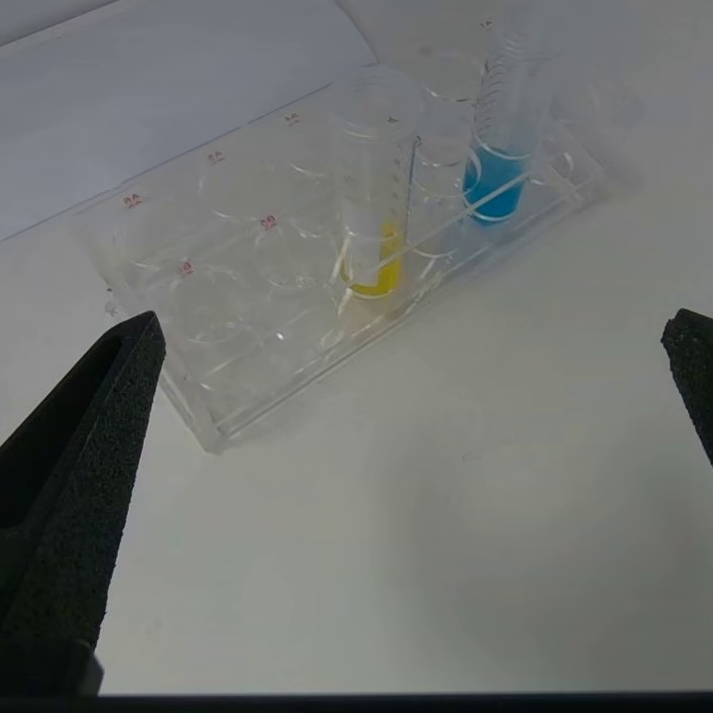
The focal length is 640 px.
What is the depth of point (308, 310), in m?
0.306
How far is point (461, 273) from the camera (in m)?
0.326
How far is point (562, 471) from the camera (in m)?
0.293
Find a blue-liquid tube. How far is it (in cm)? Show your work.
Position in the image: (513, 105)
Opposite edges: (476, 104), (544, 119)
Size in pixels = sqrt((544 - 476)^2 + (119 - 104)^2) = 70 px
True size ≈ 2.8 cm
Depth = focal length * true size / size in pixels = 640 * 2.8 / 70 = 25.6 cm
